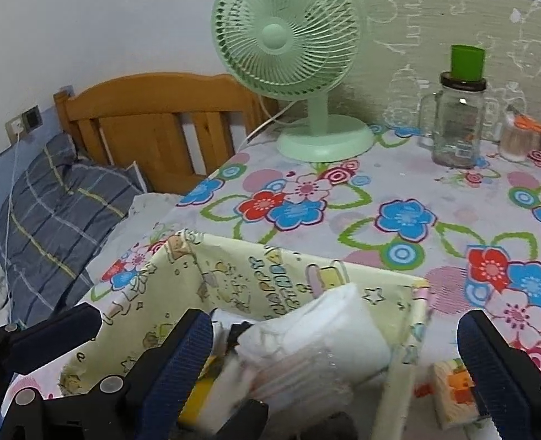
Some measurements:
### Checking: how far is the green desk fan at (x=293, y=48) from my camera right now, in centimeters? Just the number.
40.3

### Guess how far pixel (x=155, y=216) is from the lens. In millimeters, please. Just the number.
646

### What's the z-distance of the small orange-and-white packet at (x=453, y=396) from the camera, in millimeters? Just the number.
192

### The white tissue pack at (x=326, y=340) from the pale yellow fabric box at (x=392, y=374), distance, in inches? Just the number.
1.8

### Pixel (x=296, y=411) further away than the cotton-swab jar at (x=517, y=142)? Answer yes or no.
no

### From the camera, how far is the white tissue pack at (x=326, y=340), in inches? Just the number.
7.6

